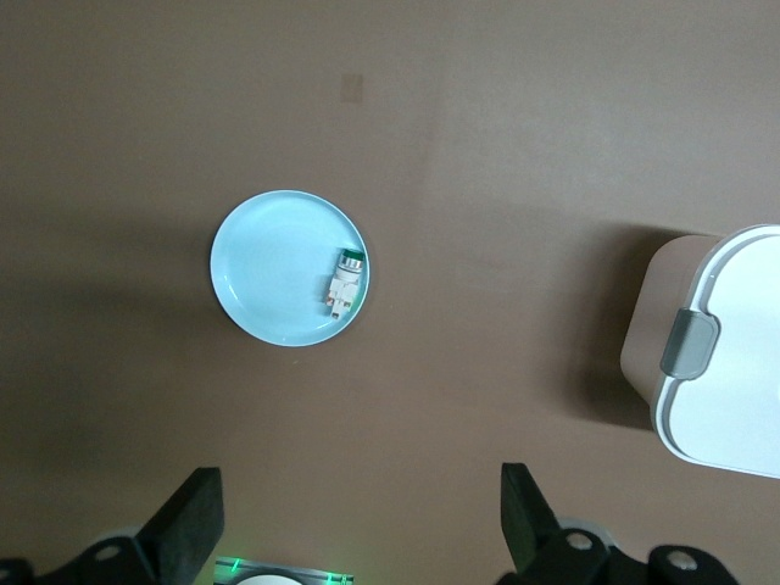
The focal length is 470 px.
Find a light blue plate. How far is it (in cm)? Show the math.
Pixel: (277, 246)
Edges: (211, 268), (368, 268)
Size in the image = 368 − 211 = 157 px
Physical size ≈ 18.5 cm
Depth = focal length × physical size / size in the image = 470 × 18.5 / 157 = 55.4 cm
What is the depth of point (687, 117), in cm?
52.6
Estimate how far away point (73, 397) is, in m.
0.605
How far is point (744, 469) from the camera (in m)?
0.460
